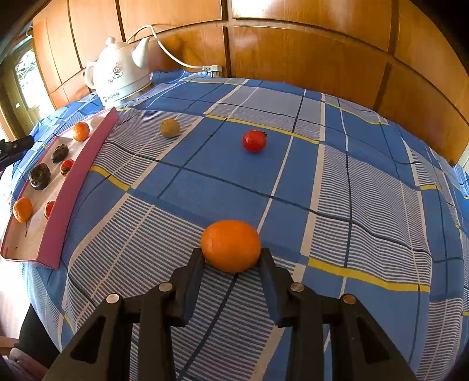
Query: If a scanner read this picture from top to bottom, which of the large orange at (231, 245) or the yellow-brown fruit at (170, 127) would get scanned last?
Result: the large orange
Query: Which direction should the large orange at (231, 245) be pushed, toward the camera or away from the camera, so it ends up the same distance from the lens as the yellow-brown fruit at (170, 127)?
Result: away from the camera
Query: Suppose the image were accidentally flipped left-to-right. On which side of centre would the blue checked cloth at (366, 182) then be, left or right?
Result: left
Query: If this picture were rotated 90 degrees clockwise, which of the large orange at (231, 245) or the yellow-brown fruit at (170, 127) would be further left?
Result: the large orange
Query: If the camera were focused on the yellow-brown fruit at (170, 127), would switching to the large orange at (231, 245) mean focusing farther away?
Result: no
